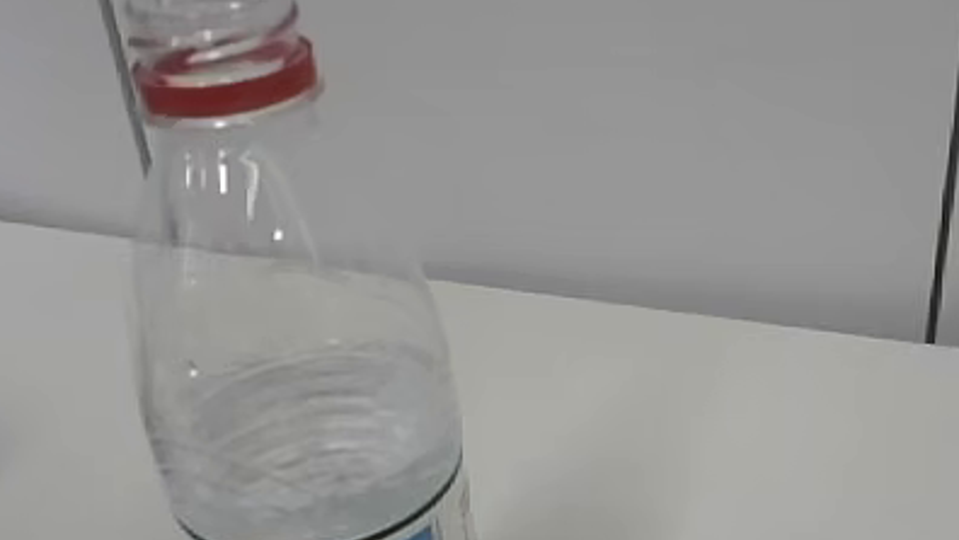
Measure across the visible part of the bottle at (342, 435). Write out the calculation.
Real size ~ 5.8 cm
Edge pixels: (161, 473), (458, 411)
Size in pixels = sqrt((458 - 161)**2 + (473 - 411)**2) = 303 px
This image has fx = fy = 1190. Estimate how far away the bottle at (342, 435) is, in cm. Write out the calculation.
Depth = focal length * real size / size in pixels = 1190 * 5.8 / 303 = 22.8 cm
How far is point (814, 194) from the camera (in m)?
0.484
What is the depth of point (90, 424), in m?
0.484
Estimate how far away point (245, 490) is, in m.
0.221
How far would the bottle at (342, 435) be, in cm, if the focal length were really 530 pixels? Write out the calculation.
Depth = focal length * real size / size in pixels = 530 * 5.8 / 303 = 10.1 cm
